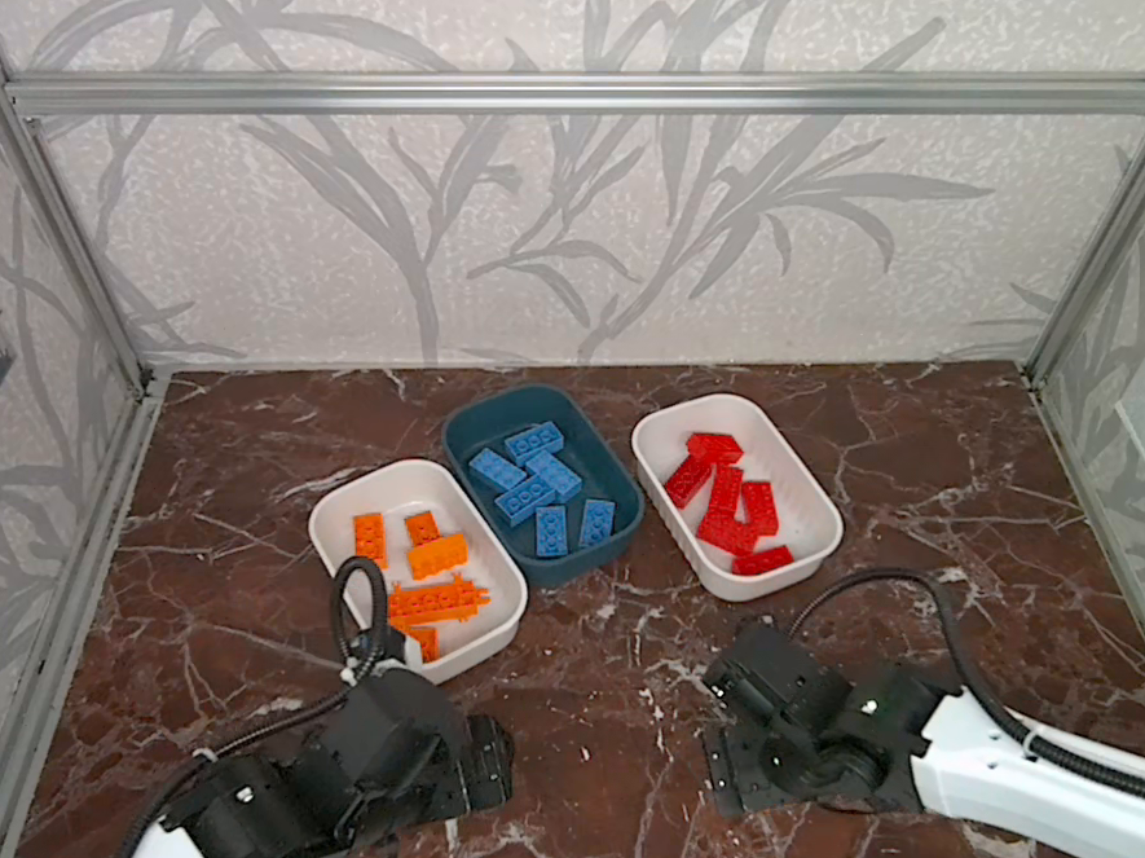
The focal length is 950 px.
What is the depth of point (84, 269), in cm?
110.5
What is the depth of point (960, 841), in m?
0.858
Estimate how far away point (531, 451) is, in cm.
112.0
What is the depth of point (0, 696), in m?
0.981
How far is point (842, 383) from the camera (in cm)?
122.2
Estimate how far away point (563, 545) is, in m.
1.038
